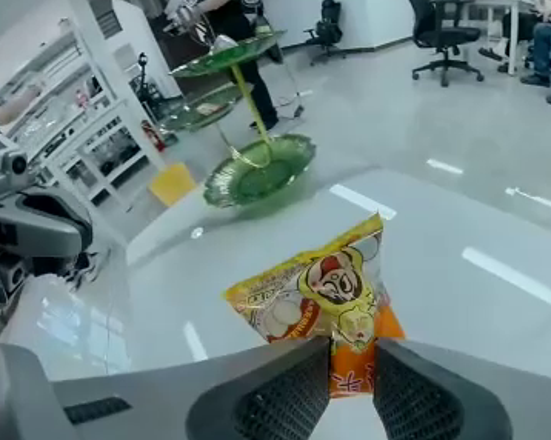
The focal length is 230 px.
[INFO] farther object (point (187, 46) | point (197, 280)): Point (187, 46).
[INFO] depth reading for the snack packet seen at (316, 280): 10.5 centimetres.
